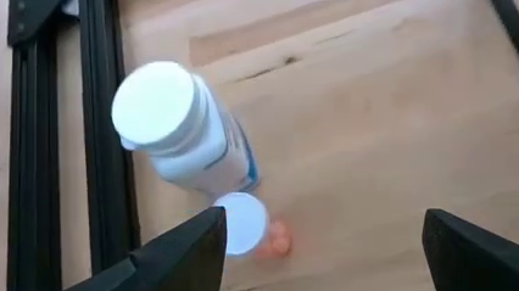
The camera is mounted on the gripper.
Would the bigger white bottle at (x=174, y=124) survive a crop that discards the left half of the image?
no
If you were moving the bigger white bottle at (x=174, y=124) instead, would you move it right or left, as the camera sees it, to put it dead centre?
right
